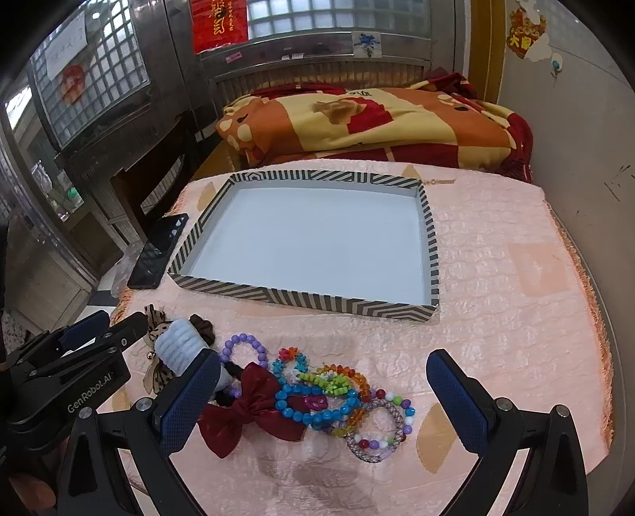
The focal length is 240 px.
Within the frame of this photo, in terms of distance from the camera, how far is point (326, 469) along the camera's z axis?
17.6cm

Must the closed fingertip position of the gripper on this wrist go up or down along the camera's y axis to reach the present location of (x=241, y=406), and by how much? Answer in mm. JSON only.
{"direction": "down", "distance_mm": 76}

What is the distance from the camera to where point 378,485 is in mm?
162

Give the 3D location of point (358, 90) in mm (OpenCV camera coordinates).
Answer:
(89, -448, 443)

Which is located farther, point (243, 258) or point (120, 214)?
point (120, 214)

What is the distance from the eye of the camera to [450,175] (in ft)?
1.220

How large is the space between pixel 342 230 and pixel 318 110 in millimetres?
253

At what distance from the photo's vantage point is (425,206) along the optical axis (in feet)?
1.011

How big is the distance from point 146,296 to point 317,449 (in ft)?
1.023

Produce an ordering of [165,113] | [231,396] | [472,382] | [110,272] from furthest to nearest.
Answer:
[110,272] → [165,113] → [231,396] → [472,382]

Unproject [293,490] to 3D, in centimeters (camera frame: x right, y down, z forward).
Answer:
(-2.5, 19.4, 16.5)

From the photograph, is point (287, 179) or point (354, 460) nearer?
point (354, 460)

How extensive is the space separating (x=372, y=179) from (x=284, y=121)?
18.8cm

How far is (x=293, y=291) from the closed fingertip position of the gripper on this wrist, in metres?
0.119

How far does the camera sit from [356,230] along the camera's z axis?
1.091ft

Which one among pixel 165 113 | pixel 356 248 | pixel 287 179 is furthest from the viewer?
pixel 165 113

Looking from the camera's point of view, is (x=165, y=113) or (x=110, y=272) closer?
(x=165, y=113)

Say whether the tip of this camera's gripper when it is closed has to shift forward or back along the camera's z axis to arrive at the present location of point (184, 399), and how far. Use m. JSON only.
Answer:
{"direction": "back", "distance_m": 0.058}

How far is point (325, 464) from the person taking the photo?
0.179 m

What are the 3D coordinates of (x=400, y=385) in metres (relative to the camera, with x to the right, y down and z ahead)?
(0.079, 0.103, 0.216)

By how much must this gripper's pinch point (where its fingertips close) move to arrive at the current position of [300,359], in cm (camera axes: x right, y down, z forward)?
(-2.0, 4.2, 10.5)

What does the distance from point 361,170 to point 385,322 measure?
0.266 metres

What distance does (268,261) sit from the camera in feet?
1.034

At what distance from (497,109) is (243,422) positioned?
31.27 inches

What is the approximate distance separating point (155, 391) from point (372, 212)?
37.8 cm

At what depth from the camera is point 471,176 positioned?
366mm

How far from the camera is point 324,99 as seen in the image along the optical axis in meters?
0.423
